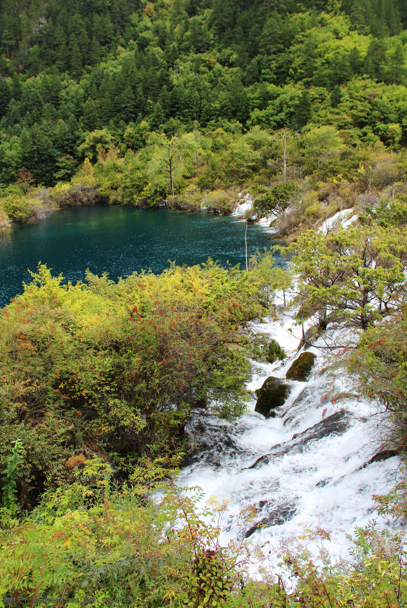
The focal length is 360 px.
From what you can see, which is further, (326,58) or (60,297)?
(326,58)

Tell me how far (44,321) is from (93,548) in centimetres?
721

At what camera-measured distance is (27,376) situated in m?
8.82

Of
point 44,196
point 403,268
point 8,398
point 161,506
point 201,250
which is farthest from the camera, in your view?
point 44,196

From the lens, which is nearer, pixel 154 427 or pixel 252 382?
pixel 154 427

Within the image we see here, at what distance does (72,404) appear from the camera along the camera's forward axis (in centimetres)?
991

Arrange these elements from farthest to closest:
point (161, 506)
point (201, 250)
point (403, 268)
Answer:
point (201, 250) → point (403, 268) → point (161, 506)

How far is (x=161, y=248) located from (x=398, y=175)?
23.5m

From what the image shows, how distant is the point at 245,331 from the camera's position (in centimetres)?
1620

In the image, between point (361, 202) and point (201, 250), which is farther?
point (201, 250)

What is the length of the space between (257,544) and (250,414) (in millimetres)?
5971

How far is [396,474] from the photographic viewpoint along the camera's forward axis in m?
7.21

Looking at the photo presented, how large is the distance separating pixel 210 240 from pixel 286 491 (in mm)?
29976

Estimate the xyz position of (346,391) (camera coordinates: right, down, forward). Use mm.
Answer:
(3988, 2435, 9938)

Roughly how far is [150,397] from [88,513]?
468cm

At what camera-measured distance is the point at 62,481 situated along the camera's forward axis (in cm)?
770

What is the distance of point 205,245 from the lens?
34.8 m

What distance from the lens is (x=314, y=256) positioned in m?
13.6

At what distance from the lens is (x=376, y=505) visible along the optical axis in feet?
22.2

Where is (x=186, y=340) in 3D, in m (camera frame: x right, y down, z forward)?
(-0.51, 1.11, 10.86)

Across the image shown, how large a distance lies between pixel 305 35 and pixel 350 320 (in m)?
91.1

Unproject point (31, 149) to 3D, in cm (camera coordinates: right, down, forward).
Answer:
(-3668, -3302, 7625)

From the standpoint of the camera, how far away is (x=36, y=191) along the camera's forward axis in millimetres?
66938
